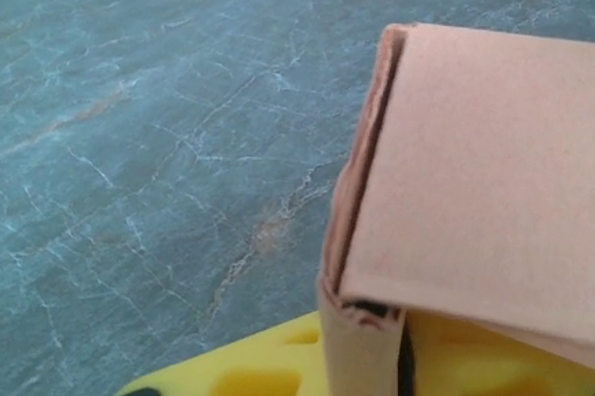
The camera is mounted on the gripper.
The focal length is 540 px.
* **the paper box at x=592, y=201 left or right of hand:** right
